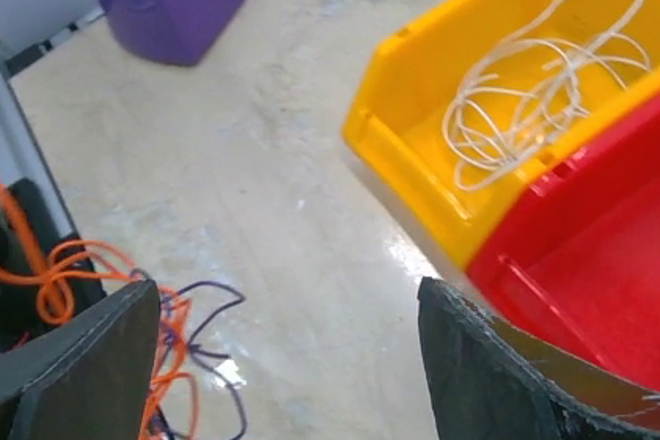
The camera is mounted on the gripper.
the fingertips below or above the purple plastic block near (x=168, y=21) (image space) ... Below.
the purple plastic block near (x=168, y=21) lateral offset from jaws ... Left 3.5 inches.
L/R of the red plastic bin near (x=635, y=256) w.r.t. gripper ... Right.
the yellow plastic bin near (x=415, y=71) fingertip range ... 10.2 inches.
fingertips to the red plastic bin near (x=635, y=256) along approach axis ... 4.6 inches.
